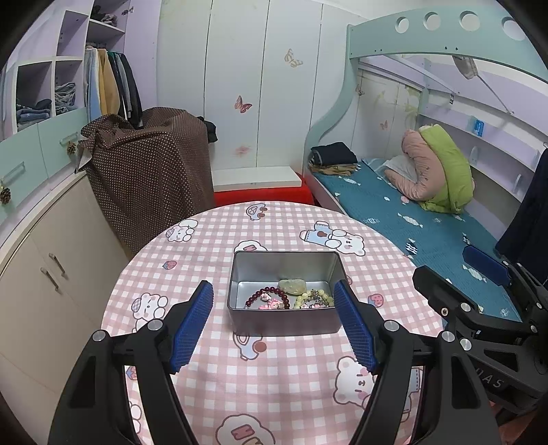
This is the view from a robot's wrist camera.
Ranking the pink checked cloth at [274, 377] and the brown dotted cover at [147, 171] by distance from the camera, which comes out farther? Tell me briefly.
The brown dotted cover, by depth.
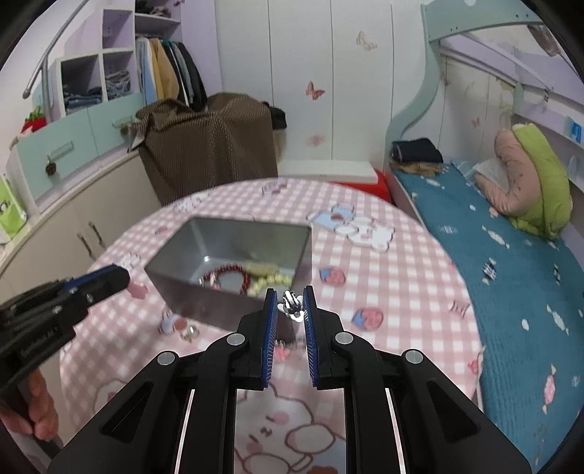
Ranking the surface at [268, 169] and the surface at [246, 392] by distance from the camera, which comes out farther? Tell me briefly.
The surface at [268, 169], by depth.
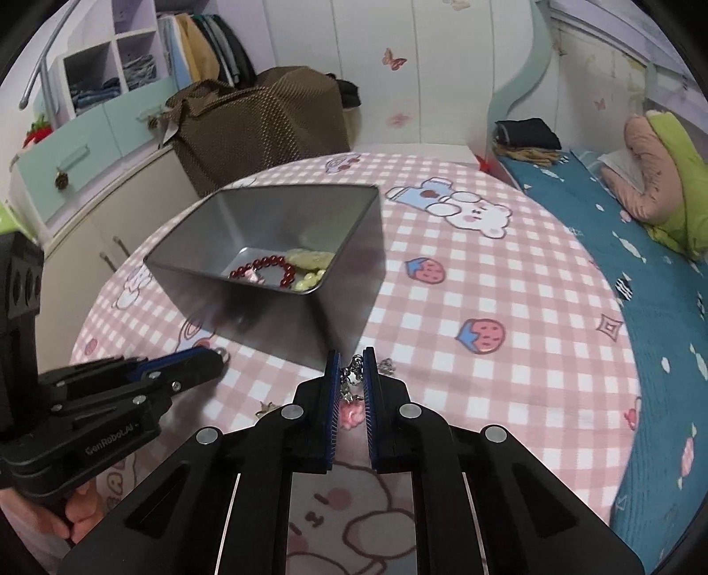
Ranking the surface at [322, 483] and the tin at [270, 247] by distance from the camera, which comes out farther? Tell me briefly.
The tin at [270, 247], by depth.
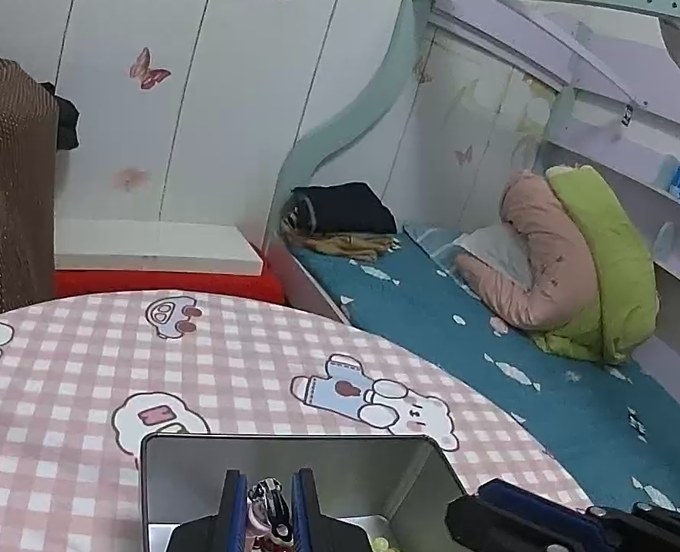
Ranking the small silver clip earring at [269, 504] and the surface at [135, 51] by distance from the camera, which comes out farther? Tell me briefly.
The surface at [135, 51], by depth.
